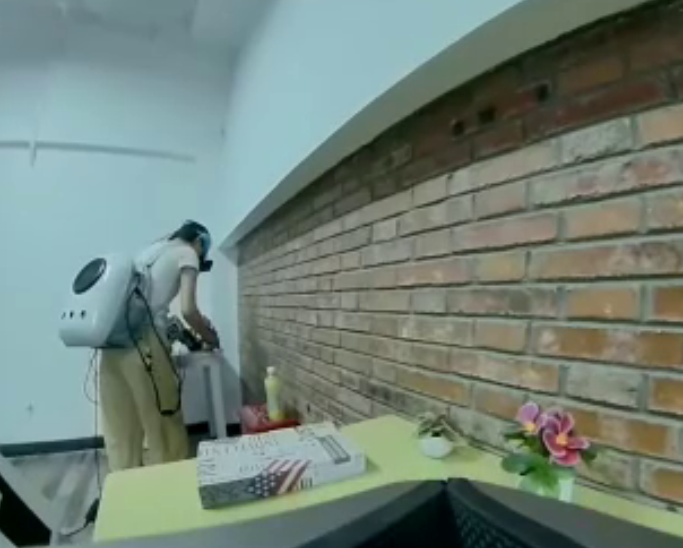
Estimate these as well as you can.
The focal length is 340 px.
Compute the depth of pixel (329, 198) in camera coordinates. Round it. About 120 cm from the camera.
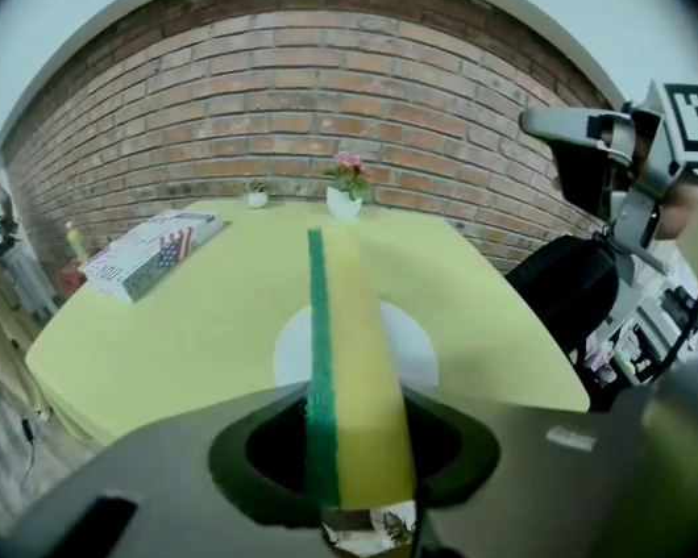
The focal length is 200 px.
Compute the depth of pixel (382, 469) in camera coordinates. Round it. About 7 cm from the camera.
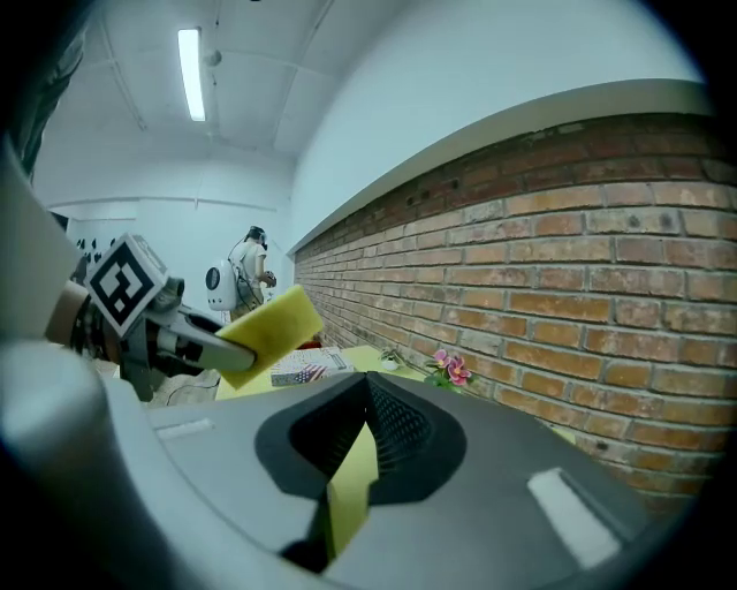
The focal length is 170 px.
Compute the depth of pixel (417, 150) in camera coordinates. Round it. About 41 cm from the camera.
